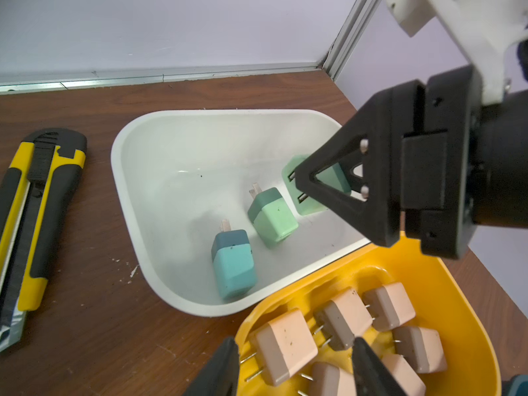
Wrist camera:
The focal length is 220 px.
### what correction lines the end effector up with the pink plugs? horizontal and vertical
5mm to the left, then 75mm down

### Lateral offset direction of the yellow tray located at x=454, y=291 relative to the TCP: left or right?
right

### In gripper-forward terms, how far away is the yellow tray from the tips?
116mm

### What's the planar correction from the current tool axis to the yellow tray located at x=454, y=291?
174mm to the right, then 87mm down

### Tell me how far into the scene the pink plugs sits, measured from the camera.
176mm

